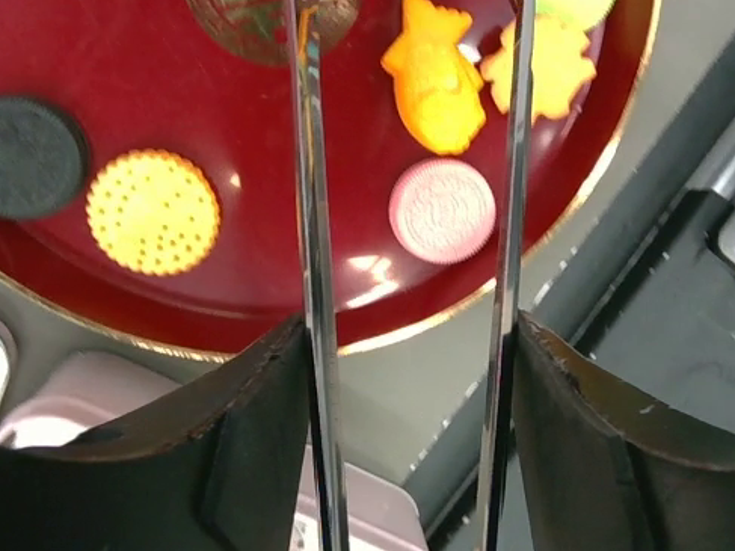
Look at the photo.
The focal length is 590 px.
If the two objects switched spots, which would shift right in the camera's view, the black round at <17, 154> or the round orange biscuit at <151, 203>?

the black round

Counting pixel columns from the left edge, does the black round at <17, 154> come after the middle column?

no

